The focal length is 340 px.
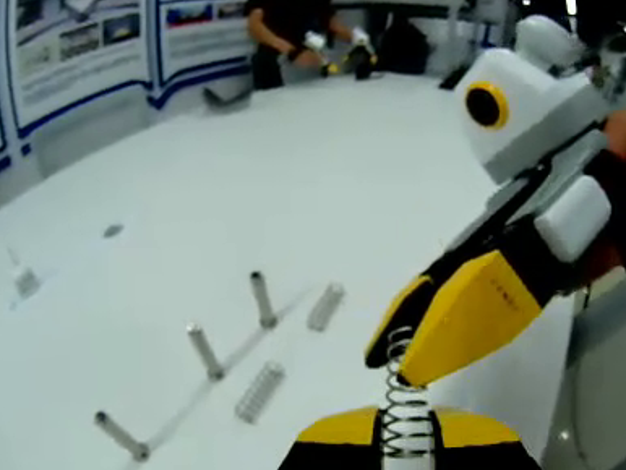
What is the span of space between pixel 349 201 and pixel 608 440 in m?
0.43

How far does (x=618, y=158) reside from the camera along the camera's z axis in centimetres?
10.8

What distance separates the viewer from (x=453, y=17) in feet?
5.67

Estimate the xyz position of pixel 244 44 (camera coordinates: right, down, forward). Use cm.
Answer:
(-61.2, -145.4, 236.1)

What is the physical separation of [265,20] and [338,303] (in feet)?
4.64

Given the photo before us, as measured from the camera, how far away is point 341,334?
297 mm

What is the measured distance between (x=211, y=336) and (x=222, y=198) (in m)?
0.28

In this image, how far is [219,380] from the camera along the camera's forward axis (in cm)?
26.6

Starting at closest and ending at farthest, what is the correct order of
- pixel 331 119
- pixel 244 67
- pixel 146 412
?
pixel 146 412, pixel 331 119, pixel 244 67

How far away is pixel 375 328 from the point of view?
298mm

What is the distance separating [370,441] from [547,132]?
15.1cm

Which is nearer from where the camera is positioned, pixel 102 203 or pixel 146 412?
pixel 146 412

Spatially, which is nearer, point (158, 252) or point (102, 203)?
point (158, 252)

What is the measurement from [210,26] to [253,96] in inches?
53.84

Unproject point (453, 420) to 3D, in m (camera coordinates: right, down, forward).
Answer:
(0.039, 0.056, 0.086)

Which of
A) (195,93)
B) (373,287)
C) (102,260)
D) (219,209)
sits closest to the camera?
(373,287)

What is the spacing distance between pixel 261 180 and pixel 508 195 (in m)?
0.46

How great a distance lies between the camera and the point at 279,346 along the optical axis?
29.2 cm

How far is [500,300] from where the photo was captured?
9.9 cm

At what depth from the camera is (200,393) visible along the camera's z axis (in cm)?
25.5

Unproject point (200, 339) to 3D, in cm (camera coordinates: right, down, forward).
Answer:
(-8.7, 7.5, 24.0)

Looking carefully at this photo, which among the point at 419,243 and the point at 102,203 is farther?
the point at 102,203

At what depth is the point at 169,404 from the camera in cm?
24.7
